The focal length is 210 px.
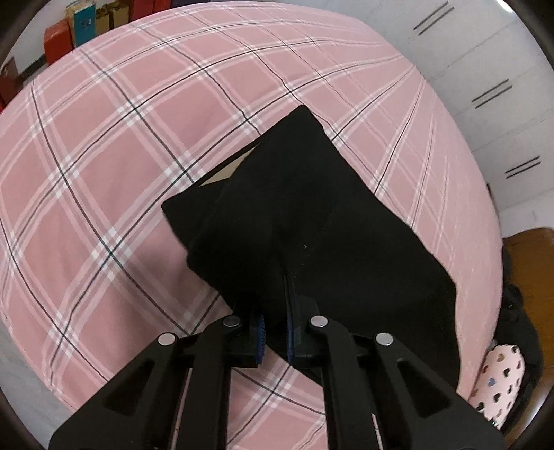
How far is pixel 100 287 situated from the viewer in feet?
0.35

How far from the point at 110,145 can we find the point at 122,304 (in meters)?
0.12

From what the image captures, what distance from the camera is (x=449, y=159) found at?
0.47 m

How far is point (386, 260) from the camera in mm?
188

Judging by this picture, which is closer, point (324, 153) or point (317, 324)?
point (317, 324)

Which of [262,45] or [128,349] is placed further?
[262,45]

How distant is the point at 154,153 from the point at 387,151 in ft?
1.01

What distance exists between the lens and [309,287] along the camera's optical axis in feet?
0.51

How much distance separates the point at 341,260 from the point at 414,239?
12.7cm

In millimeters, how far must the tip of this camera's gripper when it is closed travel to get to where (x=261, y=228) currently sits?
38

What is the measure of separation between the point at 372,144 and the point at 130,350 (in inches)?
13.95

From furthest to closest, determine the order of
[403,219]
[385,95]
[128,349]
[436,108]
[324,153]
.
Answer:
[436,108], [385,95], [403,219], [324,153], [128,349]

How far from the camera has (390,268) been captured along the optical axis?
0.619 ft

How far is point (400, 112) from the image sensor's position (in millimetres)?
363

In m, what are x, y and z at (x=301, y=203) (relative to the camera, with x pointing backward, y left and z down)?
(-0.164, -0.020, -0.019)

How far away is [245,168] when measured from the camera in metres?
0.15

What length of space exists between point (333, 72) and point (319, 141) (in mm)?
214

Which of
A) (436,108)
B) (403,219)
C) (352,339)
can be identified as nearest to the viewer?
(352,339)

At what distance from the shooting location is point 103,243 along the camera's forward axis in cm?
11.5

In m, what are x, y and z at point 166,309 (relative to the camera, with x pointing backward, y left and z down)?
(-0.126, 0.074, 0.055)

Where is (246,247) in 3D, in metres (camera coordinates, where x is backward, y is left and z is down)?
(-0.136, 0.018, 0.012)

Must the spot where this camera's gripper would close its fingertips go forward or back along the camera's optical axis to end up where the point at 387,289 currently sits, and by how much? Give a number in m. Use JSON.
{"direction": "forward", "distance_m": 0.054}

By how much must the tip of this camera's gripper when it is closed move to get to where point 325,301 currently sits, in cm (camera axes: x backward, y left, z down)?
(-2.8, -3.9, 2.2)

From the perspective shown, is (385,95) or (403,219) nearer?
(403,219)

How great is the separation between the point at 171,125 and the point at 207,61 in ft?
0.36

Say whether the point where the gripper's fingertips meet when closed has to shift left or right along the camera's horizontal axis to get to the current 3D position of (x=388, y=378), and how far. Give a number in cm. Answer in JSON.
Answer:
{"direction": "right", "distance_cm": 3.5}

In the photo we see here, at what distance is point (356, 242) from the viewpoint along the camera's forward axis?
178 mm
